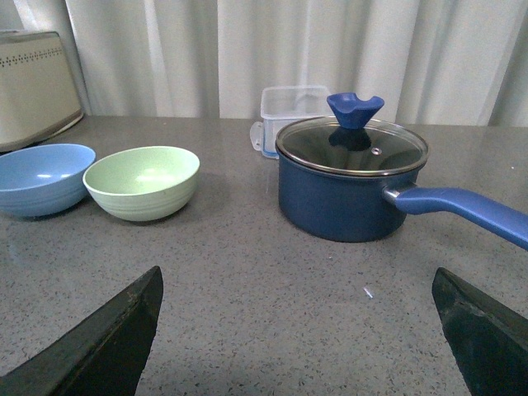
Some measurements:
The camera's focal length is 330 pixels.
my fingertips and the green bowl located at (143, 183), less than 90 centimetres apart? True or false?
True.
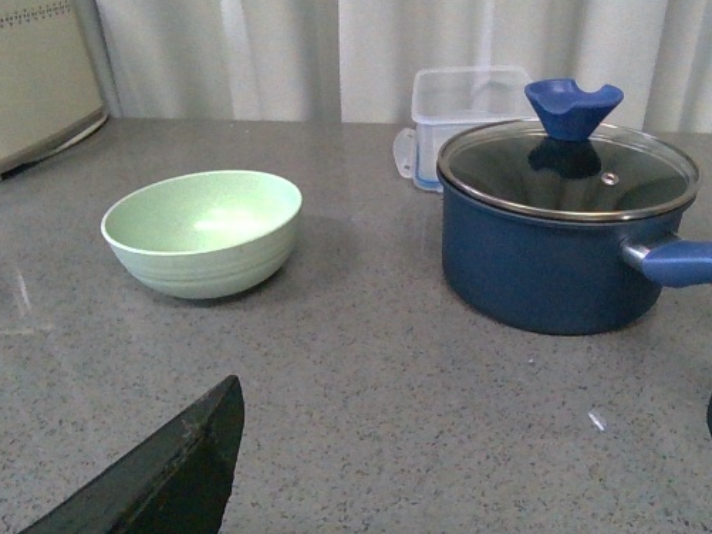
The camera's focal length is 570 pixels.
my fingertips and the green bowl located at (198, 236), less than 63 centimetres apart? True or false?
True.
